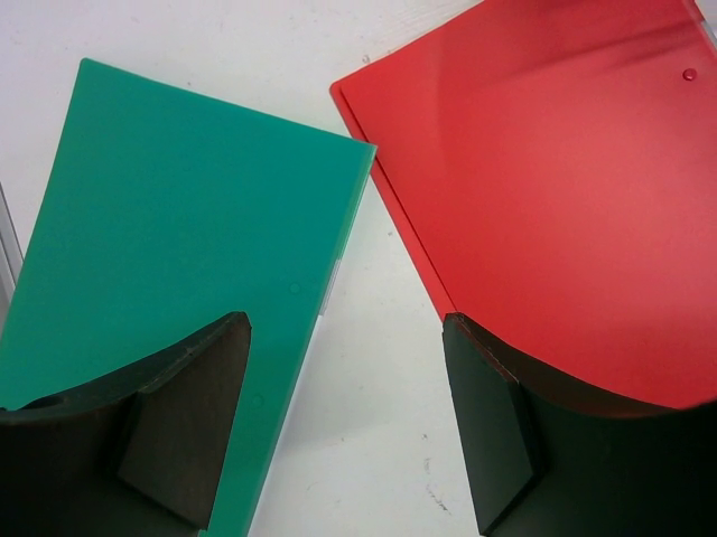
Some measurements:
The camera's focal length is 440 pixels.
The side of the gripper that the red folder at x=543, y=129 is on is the right.
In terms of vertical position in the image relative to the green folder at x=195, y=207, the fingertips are further down.
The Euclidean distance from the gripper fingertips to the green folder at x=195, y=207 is 21.8 centimetres.
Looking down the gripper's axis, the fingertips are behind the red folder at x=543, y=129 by 19.2 centimetres.
